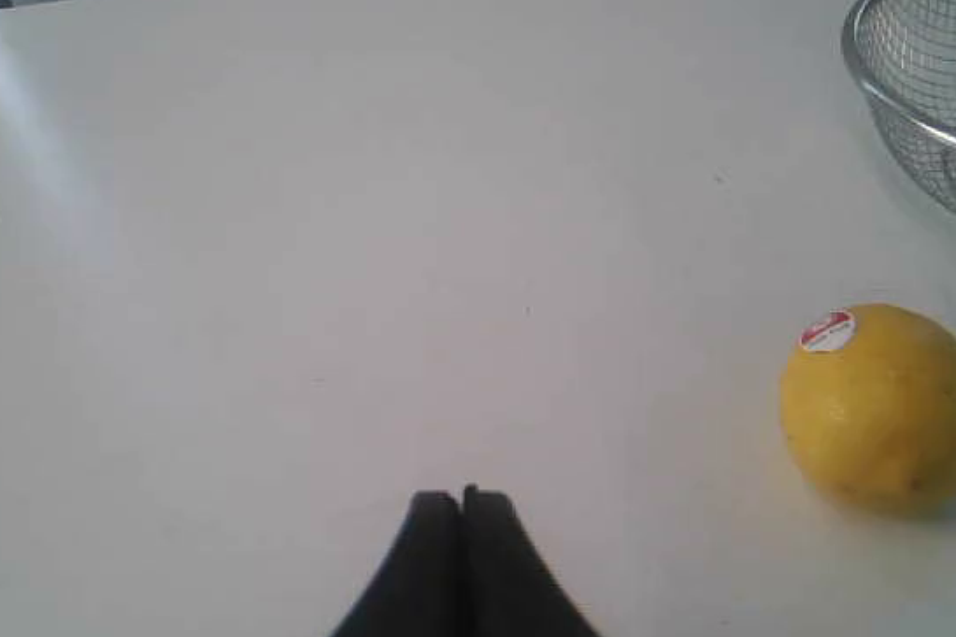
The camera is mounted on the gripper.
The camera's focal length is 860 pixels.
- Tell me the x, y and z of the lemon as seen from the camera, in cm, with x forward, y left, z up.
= (24.1, -12.2, -2.7)
